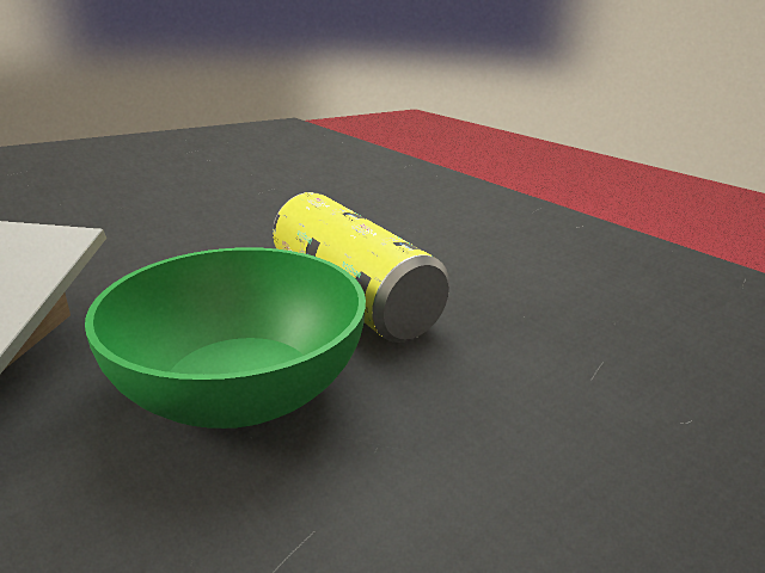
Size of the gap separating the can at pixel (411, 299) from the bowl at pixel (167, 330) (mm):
14
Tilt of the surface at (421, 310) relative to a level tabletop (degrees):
90
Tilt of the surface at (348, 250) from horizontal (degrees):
43
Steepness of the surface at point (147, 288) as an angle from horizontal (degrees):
80
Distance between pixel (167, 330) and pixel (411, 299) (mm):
129
